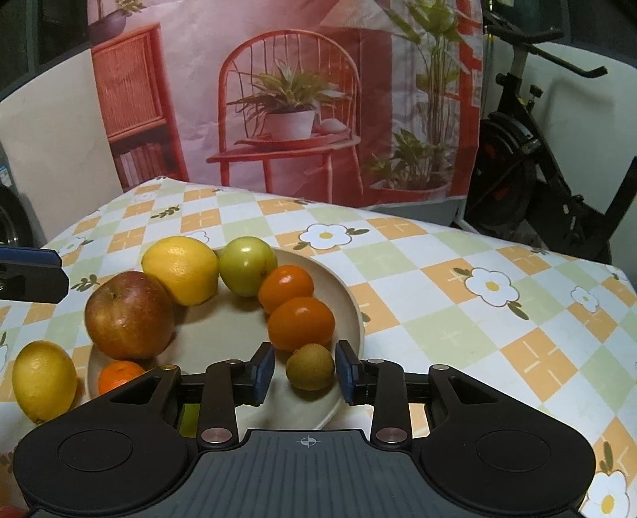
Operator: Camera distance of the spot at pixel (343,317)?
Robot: About 19.8 cm
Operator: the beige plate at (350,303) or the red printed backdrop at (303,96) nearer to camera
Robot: The beige plate
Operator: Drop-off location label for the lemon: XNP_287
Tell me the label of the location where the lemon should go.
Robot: The lemon should go to the location labelled XNP_287.
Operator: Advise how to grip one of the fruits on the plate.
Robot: Gently, to avoid bruising it
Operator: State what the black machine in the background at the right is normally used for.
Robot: Indoor cycling exercise
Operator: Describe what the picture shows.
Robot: A black gripper reaches toward a plate of assorted fruit on a checkered, flower-patterned tablecloth, with a printed backdrop and an exercise bike behind it.
